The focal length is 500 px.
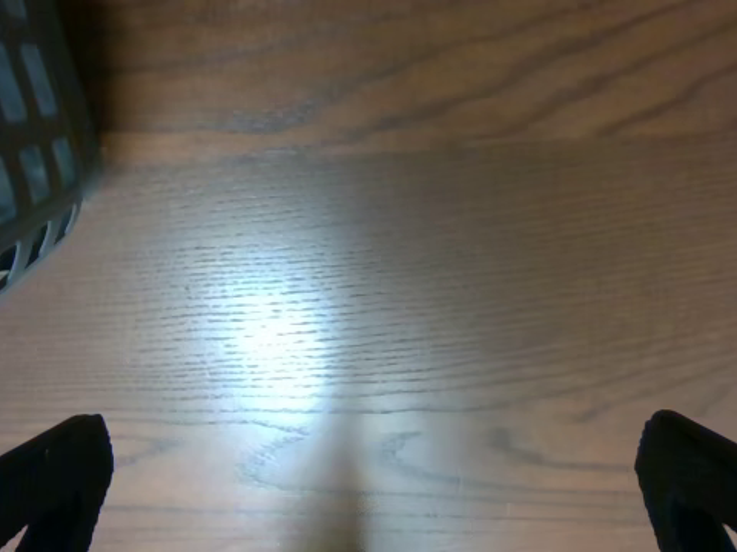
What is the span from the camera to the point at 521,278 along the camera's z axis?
279 millimetres

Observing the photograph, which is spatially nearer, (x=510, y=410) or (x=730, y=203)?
(x=730, y=203)

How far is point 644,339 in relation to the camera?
0.292 m

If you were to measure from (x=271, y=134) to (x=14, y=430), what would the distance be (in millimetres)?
270

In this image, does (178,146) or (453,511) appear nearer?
(178,146)

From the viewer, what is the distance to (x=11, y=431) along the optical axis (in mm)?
335

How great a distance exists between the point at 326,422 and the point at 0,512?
26.6 centimetres

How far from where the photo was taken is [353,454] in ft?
1.097

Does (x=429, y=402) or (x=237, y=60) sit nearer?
(x=237, y=60)

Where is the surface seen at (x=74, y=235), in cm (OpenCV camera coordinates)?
(-16.3, -2.3, 27.7)

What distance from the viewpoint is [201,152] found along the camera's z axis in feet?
0.841

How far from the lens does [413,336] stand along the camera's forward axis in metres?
0.296

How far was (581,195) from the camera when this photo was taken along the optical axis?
25.8 centimetres

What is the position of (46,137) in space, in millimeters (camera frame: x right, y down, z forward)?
(-126, -54, 195)

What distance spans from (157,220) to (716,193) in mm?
297

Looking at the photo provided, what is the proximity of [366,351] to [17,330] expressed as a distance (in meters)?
0.212

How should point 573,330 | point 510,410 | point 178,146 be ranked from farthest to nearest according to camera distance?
point 510,410
point 573,330
point 178,146

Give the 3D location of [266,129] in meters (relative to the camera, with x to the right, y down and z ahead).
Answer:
(-0.051, -0.074, 0.251)

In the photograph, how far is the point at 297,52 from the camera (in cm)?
23.6

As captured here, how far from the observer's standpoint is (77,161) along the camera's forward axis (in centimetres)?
22.0

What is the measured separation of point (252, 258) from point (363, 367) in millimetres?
94

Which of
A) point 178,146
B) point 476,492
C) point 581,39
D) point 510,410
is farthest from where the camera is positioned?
point 476,492

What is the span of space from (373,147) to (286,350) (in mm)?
132
